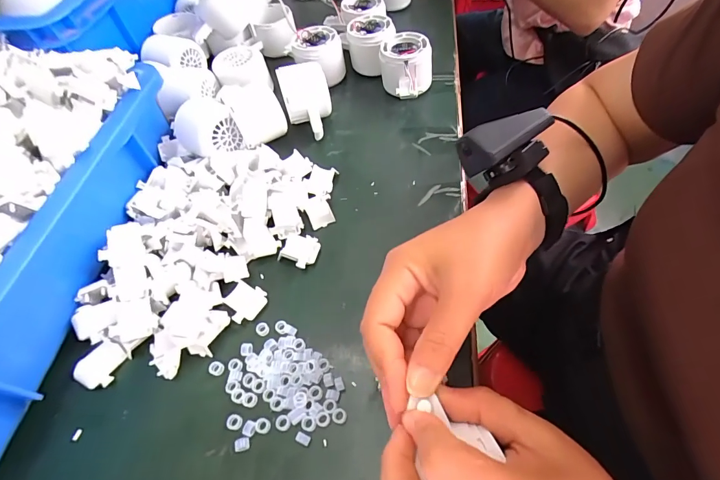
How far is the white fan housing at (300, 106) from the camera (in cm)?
41.3
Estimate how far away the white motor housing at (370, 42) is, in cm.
48.0
